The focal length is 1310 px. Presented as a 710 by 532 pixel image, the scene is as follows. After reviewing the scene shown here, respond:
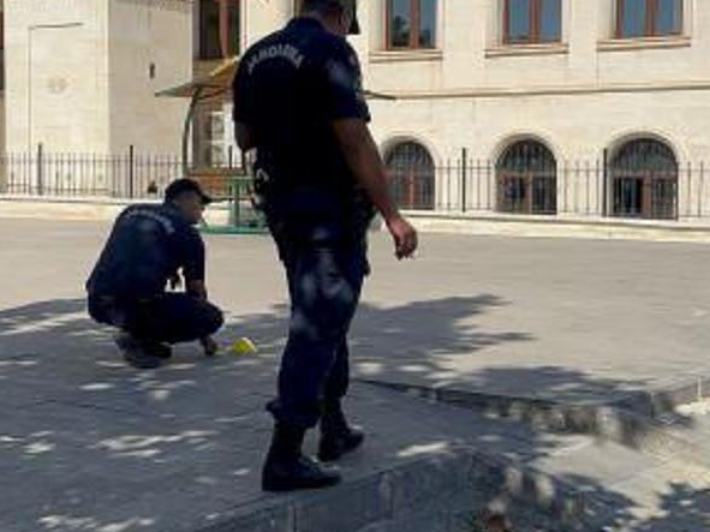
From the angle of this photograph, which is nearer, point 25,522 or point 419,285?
point 25,522

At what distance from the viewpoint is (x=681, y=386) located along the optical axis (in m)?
7.49

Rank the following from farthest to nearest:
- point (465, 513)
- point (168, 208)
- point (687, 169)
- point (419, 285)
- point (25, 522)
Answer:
point (687, 169) > point (419, 285) > point (168, 208) > point (465, 513) > point (25, 522)

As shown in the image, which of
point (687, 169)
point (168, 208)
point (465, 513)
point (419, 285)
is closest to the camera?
point (465, 513)

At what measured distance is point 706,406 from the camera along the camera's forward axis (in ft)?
25.0

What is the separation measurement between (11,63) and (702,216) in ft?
50.4

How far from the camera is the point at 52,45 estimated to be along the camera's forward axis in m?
28.5

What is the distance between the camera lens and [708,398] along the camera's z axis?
7.78 m

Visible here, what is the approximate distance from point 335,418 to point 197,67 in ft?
88.9

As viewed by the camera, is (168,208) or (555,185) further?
(555,185)

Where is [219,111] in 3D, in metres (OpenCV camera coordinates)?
(-3.14, -3.59, 30.21)

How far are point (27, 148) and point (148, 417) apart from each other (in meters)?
24.1

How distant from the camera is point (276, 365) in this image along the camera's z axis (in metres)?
7.64

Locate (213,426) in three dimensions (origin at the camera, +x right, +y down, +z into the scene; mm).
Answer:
(-642, 727, 5957)

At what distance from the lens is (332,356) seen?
4822mm

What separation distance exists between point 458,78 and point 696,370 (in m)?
19.5

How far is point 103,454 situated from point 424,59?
22.7m

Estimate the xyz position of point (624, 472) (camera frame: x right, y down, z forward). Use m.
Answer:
(1.25, 0.96, 6.22)

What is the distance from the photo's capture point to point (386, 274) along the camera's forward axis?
14.0 metres

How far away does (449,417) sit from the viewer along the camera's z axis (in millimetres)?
6600

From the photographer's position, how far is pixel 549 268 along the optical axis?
1556cm

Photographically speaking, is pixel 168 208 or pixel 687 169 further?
pixel 687 169

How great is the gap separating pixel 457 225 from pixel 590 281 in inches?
400
